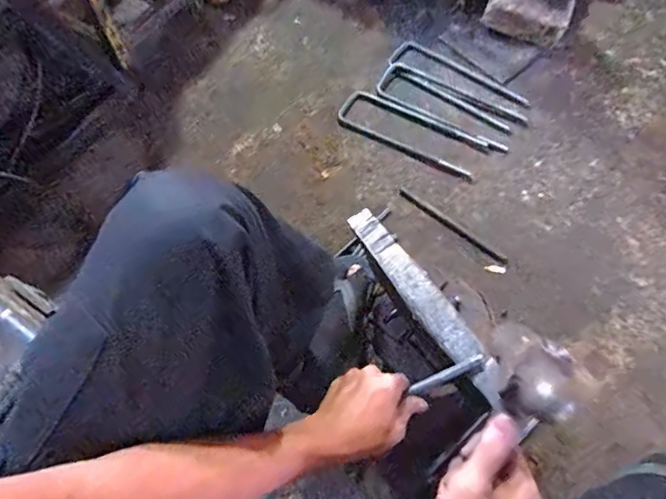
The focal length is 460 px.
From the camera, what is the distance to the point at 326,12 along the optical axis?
1288mm

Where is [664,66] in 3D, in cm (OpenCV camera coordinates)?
(83.6, -46.2, 115.2)

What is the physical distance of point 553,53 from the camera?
3.808ft

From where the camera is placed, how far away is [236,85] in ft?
4.028

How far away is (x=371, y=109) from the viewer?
1147 millimetres

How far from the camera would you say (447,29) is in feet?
3.957

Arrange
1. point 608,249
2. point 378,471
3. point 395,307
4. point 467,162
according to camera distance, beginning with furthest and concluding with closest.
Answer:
point 467,162
point 608,249
point 378,471
point 395,307

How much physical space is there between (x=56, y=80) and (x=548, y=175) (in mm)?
1216

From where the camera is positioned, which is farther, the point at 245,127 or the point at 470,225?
the point at 245,127

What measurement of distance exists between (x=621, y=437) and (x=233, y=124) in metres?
1.079

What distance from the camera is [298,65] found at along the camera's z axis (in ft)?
4.086

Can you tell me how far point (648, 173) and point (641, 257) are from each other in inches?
8.48

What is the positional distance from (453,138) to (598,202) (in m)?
0.352

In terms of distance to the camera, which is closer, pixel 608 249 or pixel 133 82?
pixel 608 249

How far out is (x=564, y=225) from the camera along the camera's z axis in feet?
3.272

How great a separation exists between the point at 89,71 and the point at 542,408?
4.210 ft

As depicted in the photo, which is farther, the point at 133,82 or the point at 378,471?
the point at 133,82

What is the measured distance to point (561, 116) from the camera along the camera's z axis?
1106 millimetres

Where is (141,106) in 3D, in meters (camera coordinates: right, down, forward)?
(-0.515, -0.384, 1.229)

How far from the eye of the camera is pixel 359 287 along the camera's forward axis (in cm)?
74.2

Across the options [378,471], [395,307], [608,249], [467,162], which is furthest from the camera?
[467,162]

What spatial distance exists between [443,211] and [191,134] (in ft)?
2.149

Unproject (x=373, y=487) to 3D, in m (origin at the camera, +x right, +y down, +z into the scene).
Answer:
(0.073, 0.433, 0.831)
